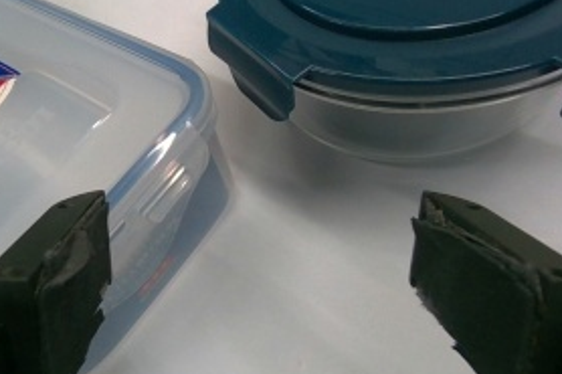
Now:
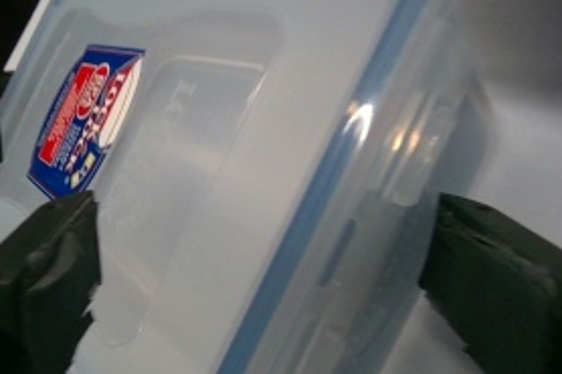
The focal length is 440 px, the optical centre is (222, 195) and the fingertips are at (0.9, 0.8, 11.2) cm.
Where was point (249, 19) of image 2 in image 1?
[104, 85]
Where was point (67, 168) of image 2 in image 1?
out of view
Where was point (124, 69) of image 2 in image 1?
out of view
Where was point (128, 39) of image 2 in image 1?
[6, 57]
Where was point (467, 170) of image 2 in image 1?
[211, 215]
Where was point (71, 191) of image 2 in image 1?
out of view
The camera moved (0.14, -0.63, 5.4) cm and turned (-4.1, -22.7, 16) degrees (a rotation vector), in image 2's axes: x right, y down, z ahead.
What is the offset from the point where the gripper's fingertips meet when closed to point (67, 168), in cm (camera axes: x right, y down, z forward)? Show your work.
Match in image 1: out of view, so can't triangulate
Estimated depth ≈ 13.6 cm
Right of the camera = (x - centre x) × depth / focal length = (67 - 222) × 13.6 / 440 = -4.8 cm
Down from the camera = (y - centre y) × depth / focal length = (168 - 195) × 13.6 / 440 = -0.8 cm
Offset = (right, down, depth) - fingertips = (-4.8, -0.8, 13.6) - (0.9, 0.8, 11.2) = (-5.7, -1.6, 2.4) cm
If I closed now, would that point be between the fingertips? no
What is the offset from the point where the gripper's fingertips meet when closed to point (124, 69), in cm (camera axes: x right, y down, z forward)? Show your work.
Match in image 1: out of view, so can't triangulate
Estimated depth ≈ 13.1 cm
Right of the camera = (x - centre x) × depth / focal length = (124 - 222) × 13.1 / 440 = -2.9 cm
Down from the camera = (y - centre y) × depth / focal length = (69 - 195) × 13.1 / 440 = -3.8 cm
Offset = (right, down, depth) - fingertips = (-2.9, -3.8, 13.1) - (0.9, 0.8, 11.2) = (-3.8, -4.6, 1.9) cm
If I closed now, would that point be between the fingertips? no
